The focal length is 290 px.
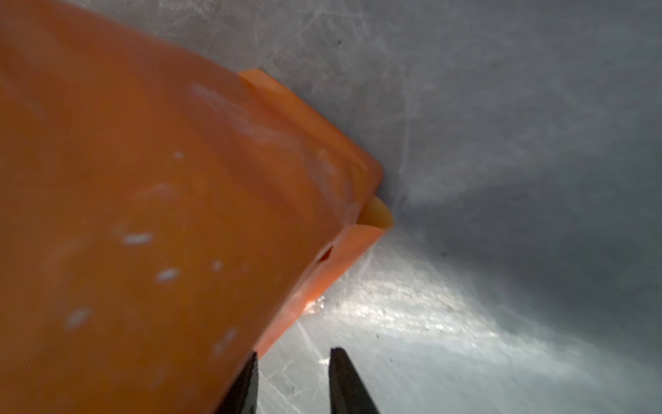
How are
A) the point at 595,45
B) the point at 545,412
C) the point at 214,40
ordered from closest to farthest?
the point at 595,45
the point at 545,412
the point at 214,40

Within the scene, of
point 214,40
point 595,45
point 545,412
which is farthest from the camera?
point 214,40

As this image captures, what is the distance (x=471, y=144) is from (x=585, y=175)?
0.110 feet

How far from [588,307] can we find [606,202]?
0.033m

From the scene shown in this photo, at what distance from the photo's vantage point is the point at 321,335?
0.167 metres

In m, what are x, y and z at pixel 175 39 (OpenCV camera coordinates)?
(-0.109, -0.110, 0.186)

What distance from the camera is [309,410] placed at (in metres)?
0.181

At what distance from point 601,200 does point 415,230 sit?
0.057m

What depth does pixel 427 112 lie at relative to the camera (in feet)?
0.397

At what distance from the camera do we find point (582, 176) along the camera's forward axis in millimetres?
104

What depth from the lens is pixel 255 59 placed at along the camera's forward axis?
157 mm

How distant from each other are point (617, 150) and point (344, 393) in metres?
0.105

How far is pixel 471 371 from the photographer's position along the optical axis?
0.430ft

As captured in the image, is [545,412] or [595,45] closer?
[595,45]

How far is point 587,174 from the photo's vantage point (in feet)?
0.339

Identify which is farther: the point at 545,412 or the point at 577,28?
the point at 545,412

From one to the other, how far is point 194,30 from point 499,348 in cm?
22.9

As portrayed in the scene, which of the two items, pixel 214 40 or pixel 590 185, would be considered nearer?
pixel 590 185

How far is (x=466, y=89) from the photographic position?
0.374 feet

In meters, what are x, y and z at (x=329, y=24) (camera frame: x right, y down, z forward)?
(-0.002, -0.079, 0.133)

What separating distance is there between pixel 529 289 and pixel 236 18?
185mm

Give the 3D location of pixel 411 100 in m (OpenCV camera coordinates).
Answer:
(0.032, -0.041, 0.123)

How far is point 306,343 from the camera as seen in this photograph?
174 mm
